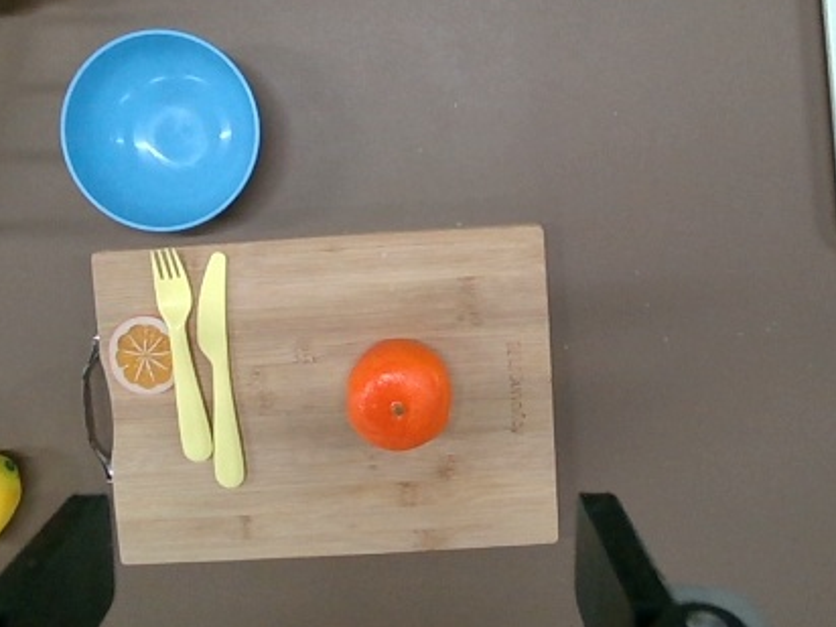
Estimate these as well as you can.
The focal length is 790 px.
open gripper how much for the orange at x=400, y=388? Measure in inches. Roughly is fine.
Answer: 3 in
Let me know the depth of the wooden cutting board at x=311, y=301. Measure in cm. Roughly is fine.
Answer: 57 cm
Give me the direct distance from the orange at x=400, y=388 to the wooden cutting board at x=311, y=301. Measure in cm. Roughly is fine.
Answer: 10 cm
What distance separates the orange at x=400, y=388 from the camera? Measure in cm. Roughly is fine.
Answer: 52 cm
